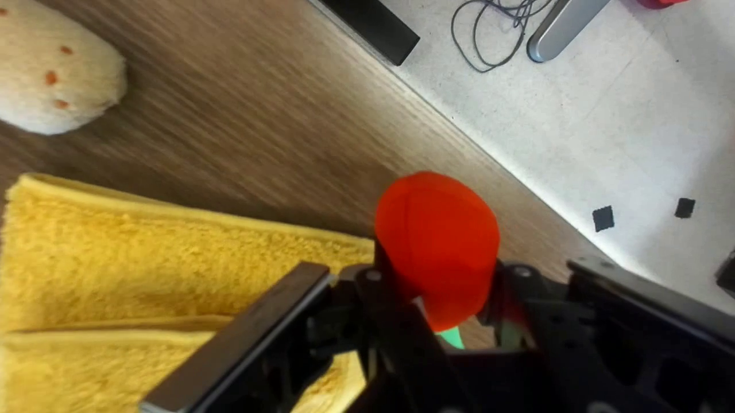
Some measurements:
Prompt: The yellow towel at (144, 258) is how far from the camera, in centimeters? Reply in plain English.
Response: Measured from the camera, the yellow towel at (144, 258) is 17.2 cm away.

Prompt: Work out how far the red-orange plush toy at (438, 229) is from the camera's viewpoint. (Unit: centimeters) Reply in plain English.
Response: The z-distance from the camera to the red-orange plush toy at (438, 229) is 13.7 cm.

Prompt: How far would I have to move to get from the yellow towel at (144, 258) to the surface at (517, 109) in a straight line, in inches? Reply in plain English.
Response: The Euclidean distance from the yellow towel at (144, 258) to the surface at (517, 109) measures 36.0 in.

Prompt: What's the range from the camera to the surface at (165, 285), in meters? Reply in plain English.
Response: The camera is separated from the surface at (165, 285) by 0.177 m.

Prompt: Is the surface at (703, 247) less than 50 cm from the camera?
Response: nope

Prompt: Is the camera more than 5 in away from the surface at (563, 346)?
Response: nope

